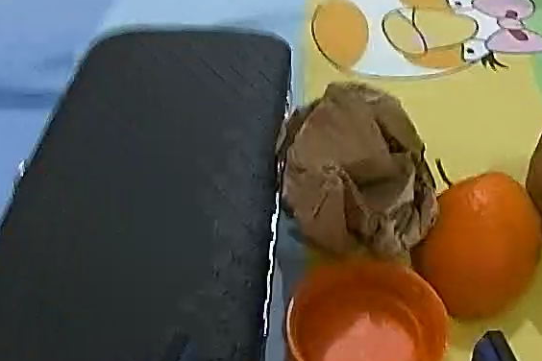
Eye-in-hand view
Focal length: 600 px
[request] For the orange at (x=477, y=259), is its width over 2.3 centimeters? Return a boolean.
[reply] True
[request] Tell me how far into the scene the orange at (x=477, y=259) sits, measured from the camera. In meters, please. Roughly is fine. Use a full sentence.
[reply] In camera coordinates, the orange at (x=477, y=259) has a depth of 0.15 meters.
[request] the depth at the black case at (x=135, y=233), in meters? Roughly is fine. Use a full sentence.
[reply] The z-distance from the camera to the black case at (x=135, y=233) is 0.15 meters.
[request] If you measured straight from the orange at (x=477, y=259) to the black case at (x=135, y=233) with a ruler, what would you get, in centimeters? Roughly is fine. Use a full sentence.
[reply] The segment joining the orange at (x=477, y=259) and the black case at (x=135, y=233) has a length of 9 centimeters.
